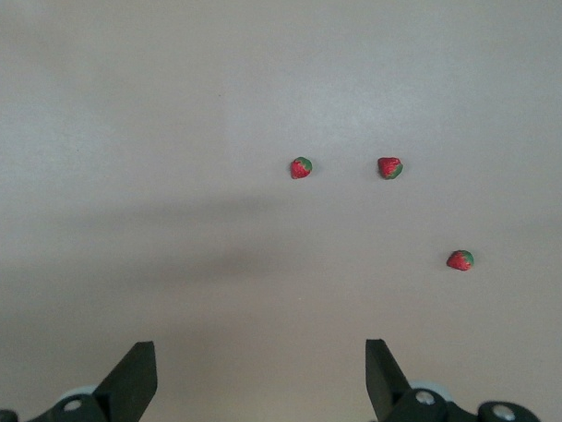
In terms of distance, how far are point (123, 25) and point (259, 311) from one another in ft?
1.65

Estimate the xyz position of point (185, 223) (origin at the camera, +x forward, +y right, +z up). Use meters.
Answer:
(0.592, -0.159, -0.020)

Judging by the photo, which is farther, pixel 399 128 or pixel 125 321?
pixel 125 321

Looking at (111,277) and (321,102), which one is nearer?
(321,102)

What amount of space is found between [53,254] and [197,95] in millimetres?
365

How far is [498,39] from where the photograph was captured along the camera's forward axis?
52.5 cm

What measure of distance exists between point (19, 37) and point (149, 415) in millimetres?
676

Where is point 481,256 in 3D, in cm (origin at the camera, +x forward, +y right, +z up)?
(58.5, 33.3, -7.5)

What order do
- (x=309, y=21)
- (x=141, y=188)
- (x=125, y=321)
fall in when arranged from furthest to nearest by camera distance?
1. (x=125, y=321)
2. (x=141, y=188)
3. (x=309, y=21)

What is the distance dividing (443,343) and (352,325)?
6.43 inches

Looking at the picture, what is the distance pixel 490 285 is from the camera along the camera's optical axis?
1.948 feet

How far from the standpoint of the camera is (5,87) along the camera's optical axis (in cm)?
56.4

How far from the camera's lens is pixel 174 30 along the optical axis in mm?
541

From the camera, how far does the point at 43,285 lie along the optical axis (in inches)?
24.42

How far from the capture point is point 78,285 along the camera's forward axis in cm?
61.8

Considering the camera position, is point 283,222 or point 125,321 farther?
point 125,321

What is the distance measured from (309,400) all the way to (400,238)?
340 millimetres

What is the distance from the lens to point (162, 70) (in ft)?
1.81

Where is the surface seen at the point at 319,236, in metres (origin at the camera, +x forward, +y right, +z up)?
(0.589, 0.064, -0.043)

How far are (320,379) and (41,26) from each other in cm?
73.6

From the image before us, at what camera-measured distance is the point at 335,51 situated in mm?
537

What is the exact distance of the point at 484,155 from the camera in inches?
21.91

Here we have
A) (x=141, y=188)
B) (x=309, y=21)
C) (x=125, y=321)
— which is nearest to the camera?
(x=309, y=21)
